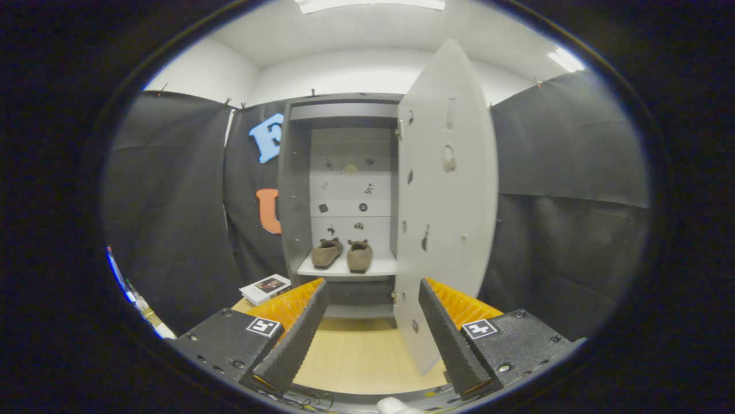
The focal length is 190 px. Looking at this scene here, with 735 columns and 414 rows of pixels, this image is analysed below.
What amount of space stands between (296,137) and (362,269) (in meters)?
0.565

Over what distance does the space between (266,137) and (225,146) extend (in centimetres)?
33.6

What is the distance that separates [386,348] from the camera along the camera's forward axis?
538 millimetres

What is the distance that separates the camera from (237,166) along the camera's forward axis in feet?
3.177

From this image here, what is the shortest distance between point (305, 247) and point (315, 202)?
23.3cm

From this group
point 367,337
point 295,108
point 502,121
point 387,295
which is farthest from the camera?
point 502,121

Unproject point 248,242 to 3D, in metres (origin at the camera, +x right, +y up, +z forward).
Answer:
(-0.789, -0.201, 0.984)

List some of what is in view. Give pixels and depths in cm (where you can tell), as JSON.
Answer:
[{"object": "flat grey cabinet door", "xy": [448, 190]}, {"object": "pale wooden floor", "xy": [359, 356]}, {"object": "tall grey shoe cabinet", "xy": [294, 190], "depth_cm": 59.4}]

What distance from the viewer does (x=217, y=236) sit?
88.5cm

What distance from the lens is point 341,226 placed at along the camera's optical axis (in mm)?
828

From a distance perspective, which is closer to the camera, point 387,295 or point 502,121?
point 387,295

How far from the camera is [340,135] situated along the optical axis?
0.771 meters

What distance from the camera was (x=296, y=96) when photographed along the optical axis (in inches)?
39.78

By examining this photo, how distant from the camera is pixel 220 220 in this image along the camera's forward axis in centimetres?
91.4

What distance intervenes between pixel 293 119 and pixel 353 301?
0.802m

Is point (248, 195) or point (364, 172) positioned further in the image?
point (248, 195)

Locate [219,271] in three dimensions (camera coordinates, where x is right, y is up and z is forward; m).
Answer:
(-0.998, -0.423, 0.850)

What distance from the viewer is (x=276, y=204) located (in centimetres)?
100.1
